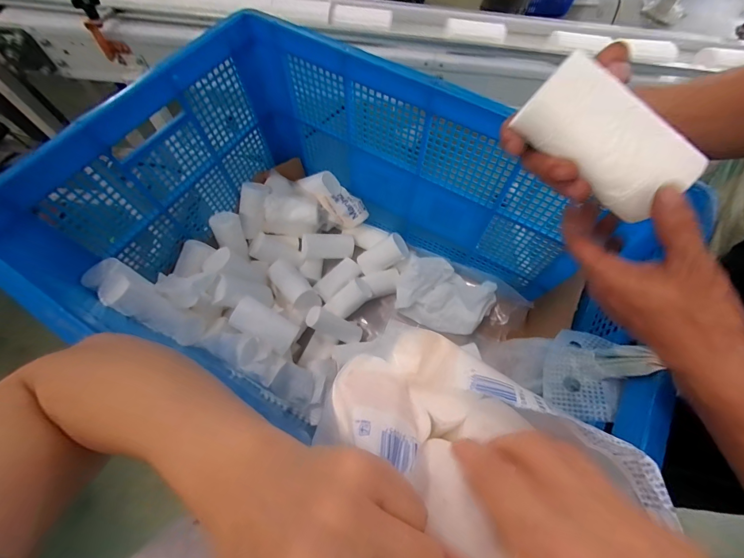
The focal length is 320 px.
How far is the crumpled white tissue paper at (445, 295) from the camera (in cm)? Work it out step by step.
Opposite edges: (401, 271), (487, 314)
True span ≈ 24.4 cm
Span in the image = √((487 − 401)² + (314 − 271)²) = 96 px
Distance from the camera = focal length × true span ÷ span in the image = 320 × 24.4 ÷ 96 = 81.3 cm
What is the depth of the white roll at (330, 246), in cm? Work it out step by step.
Opposite edges: (301, 246), (354, 246)
True span ≈ 14.8 cm
Span in the image = 354 − 301 = 53 px
Distance from the camera = focal length × true span ÷ span in the image = 320 × 14.8 ÷ 53 = 89.4 cm
